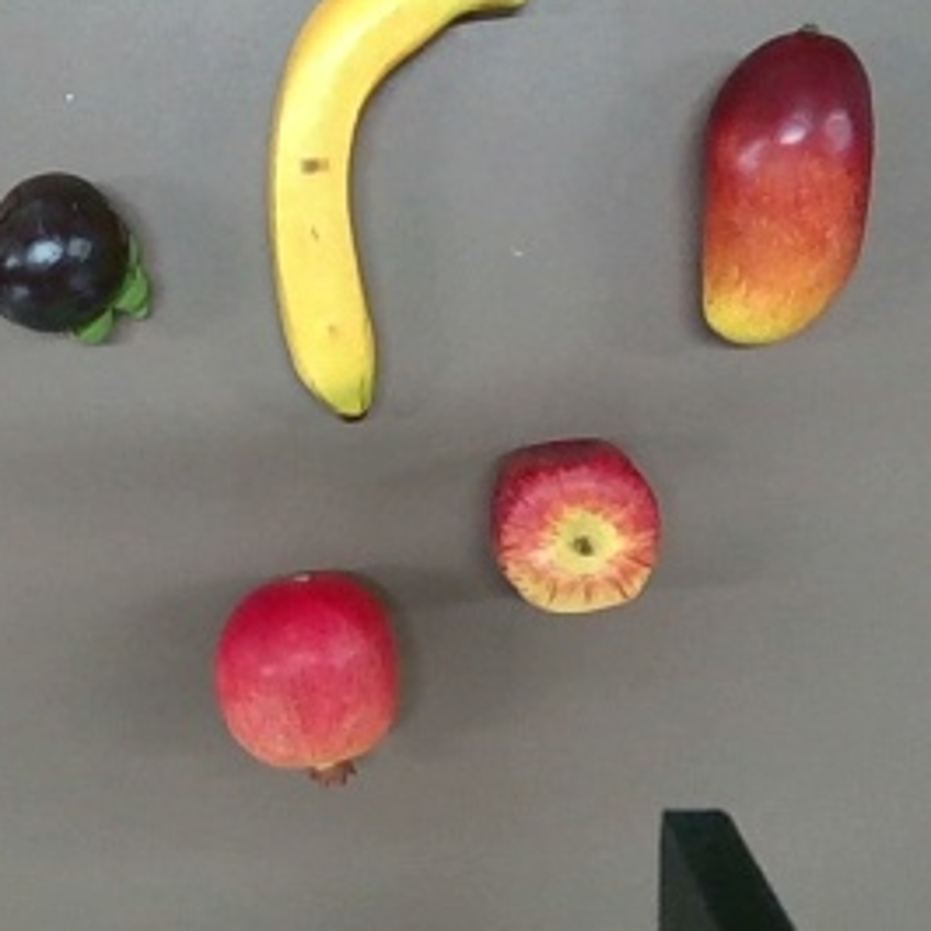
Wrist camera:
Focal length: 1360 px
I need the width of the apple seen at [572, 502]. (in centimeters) approx. 6.5 centimeters
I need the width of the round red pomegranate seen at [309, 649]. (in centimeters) approx. 7.3 centimeters
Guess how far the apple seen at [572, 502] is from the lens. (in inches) approx. 20.6 inches
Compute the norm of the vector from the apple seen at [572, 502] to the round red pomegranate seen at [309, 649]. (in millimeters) approx. 119 millimeters
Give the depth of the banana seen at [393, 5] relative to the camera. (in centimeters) approx. 51.6 centimeters
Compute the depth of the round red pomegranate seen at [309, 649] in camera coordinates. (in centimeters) approx. 53.6 centimeters
